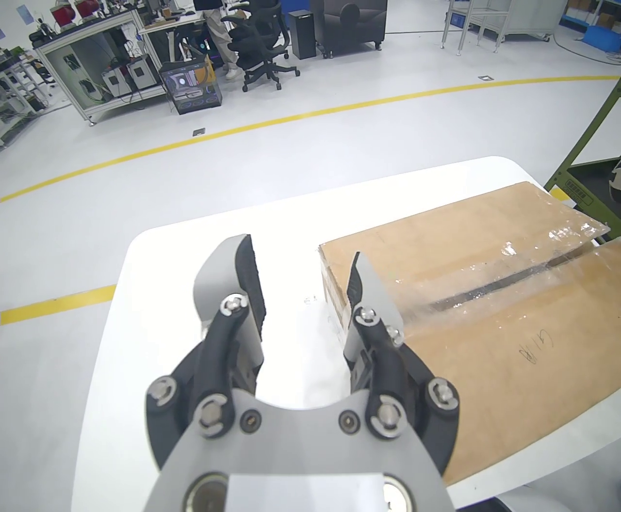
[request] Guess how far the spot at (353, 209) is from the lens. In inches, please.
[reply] I'd estimate 20.9 in.
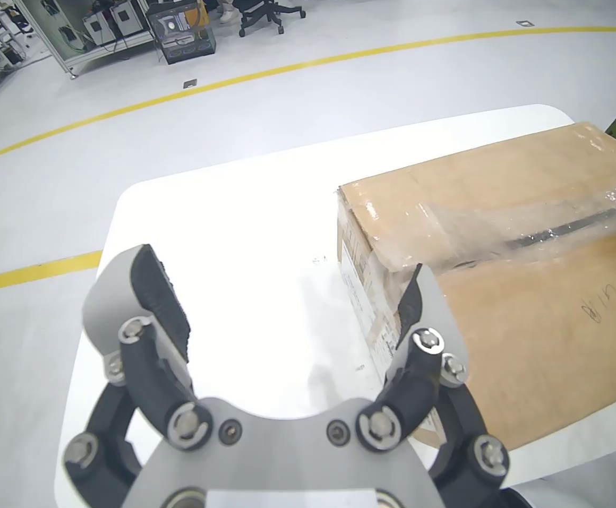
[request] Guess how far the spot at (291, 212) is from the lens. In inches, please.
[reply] I'd estimate 18.2 in.
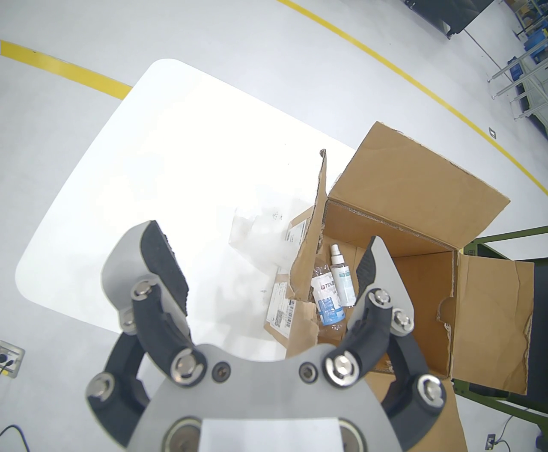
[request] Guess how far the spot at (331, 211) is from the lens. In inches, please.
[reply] I'd estimate 14.0 in.
